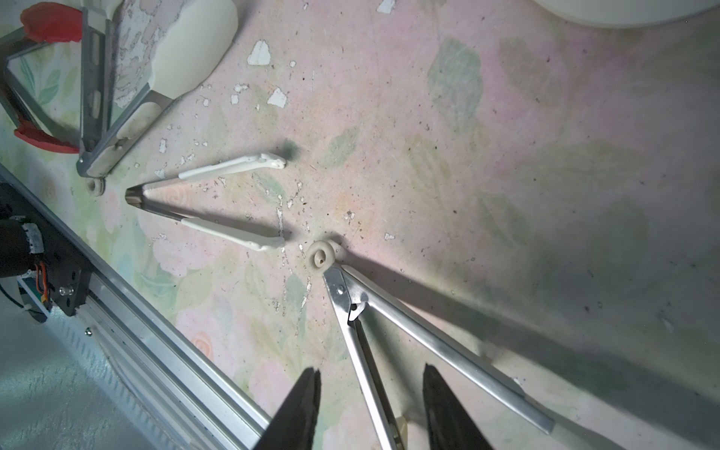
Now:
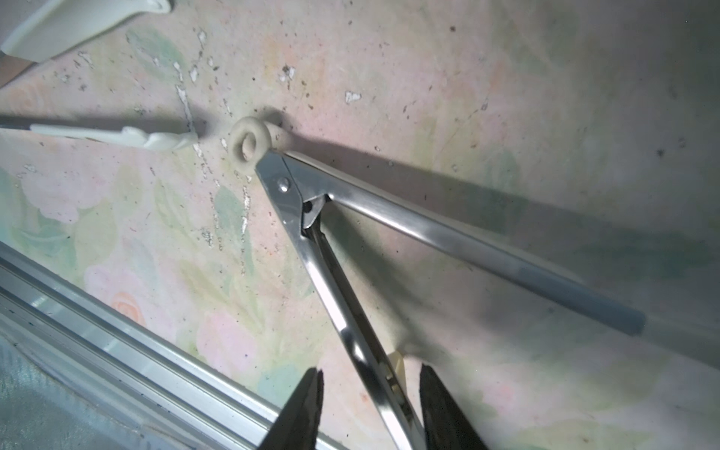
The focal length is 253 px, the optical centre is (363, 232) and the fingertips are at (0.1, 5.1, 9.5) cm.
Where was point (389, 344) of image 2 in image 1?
[397, 409]
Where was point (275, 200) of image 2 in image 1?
[333, 297]
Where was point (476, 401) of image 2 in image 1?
out of view
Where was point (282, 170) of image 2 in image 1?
[340, 280]
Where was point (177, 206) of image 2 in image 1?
[259, 280]
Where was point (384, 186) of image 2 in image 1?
[404, 296]
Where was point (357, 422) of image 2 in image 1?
out of view
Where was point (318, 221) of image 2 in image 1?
[358, 316]
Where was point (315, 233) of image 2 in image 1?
[355, 321]
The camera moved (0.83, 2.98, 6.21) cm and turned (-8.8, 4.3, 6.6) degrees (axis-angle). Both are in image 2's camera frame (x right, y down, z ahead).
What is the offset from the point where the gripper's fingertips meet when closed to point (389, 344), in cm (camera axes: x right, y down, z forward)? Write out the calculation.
In image 1: (397, 409)
Lens distortion: small
Corrected for the turn = (397, 409) rotated by (8.8, -4.3, -6.6) degrees = (392, 352)
Parallax in y = 352 − 344 = 8 px, too small to triangulate
Estimated depth ≈ 13.9 cm
Right of the camera ≈ 1.4 cm
Down from the camera ≈ 5.7 cm
From the fingertips = (right, down, depth) − fingertips = (1.4, 5.7, 13.9) − (0.1, 5.1, 9.5) = (1.3, 0.6, 4.4) cm
Would closing now pinch that exact spot? no
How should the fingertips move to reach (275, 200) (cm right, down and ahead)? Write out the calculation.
In image 1: (333, 297)
Lens distortion: small, but non-square pixels can throw off triangulation
Estimated depth ≈ 10.4 cm
Right of the camera = (x − centre x) × depth ÷ focal length = (275 − 363) × 10.4 ÷ 253 = -3.6 cm
Down from the camera = (y − centre y) × depth ÷ focal length = (200 − 232) × 10.4 ÷ 253 = -1.3 cm
From the fingertips = (right, down, depth) − fingertips = (-3.6, -1.3, 10.4) − (0.1, 5.1, 9.5) = (-3.7, -6.4, 0.9) cm
Would closing now pinch that exact spot? no
